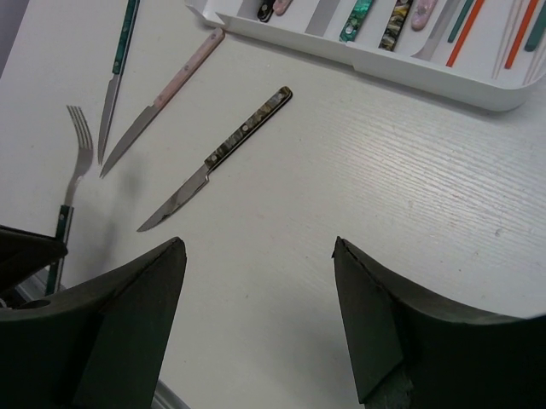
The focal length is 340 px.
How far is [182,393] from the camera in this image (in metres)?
0.34

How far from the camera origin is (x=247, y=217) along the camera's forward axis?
1.096ft

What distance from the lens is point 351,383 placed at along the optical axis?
10.91 inches

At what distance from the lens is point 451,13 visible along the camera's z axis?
0.27 meters

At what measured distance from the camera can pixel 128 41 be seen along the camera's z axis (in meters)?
0.43

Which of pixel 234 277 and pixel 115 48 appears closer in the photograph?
pixel 234 277

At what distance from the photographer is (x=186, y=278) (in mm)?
358

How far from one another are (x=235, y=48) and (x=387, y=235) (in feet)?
0.83

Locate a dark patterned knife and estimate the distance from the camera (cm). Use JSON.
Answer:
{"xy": [222, 153], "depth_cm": 34.6}

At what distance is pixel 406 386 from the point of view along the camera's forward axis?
0.07m

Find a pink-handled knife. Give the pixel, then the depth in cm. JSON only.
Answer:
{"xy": [166, 98], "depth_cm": 39.0}

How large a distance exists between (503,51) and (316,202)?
186 millimetres

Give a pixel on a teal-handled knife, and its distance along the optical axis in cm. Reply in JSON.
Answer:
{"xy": [119, 60], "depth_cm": 42.9}

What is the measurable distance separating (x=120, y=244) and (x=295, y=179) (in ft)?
0.77

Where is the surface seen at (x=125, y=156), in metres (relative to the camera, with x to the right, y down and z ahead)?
(-0.184, -0.067, 0.415)

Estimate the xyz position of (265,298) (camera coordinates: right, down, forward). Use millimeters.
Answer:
(-7, 85, 317)

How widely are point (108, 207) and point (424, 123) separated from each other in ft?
1.21

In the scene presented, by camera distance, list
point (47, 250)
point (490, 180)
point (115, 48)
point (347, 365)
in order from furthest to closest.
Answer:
point (115, 48), point (47, 250), point (347, 365), point (490, 180)

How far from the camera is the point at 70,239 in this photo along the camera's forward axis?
44.4cm

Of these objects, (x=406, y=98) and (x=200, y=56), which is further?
(x=200, y=56)
